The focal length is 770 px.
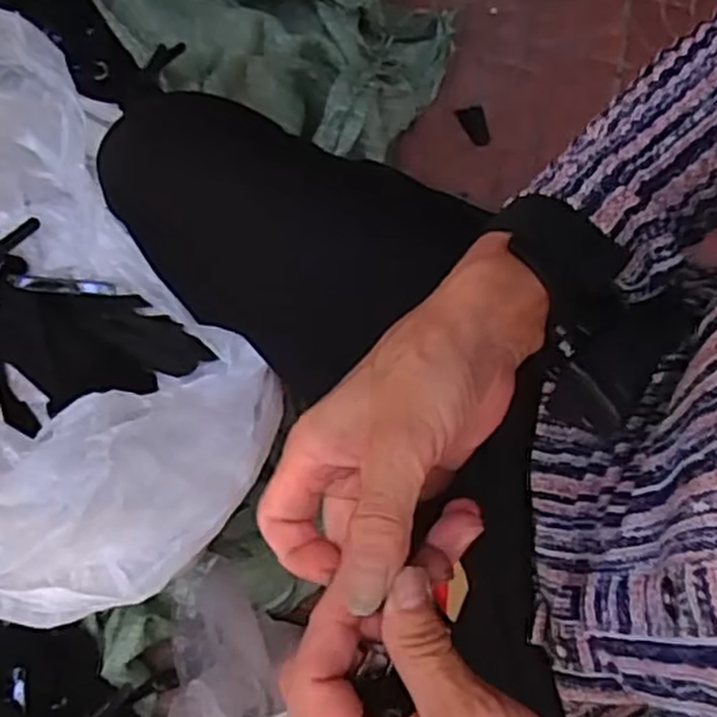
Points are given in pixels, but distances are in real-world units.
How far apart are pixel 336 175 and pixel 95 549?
0.27 meters

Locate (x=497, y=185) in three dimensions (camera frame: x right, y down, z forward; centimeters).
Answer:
(17.0, -21.2, 93.9)

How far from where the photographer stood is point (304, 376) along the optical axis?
53.1 centimetres

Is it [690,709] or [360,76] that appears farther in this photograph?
[360,76]

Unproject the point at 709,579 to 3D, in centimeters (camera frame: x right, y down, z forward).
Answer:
(10.6, 6.6, 23.1)

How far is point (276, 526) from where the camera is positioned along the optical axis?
0.978ft

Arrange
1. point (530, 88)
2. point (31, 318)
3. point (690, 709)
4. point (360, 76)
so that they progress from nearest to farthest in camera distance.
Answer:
point (690, 709), point (31, 318), point (360, 76), point (530, 88)

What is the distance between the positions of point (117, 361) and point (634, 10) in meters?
0.88

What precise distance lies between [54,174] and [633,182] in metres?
0.44

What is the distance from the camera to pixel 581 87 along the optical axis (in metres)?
1.00

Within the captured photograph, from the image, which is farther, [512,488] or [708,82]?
[512,488]

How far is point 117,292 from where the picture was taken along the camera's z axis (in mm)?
577

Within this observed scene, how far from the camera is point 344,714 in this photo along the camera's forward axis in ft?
0.77

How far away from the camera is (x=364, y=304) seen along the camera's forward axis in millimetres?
502

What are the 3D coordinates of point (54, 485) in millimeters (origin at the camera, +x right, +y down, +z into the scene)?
(-170, 71, 430)

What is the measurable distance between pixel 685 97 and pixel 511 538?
27.4 cm

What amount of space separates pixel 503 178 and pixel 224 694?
66.0 cm

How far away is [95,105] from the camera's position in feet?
2.11

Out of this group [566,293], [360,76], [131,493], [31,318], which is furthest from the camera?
[360,76]

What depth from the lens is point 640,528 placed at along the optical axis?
292 millimetres

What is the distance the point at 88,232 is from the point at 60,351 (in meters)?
0.10

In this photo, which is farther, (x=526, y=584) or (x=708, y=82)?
(x=526, y=584)

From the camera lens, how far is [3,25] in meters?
0.52
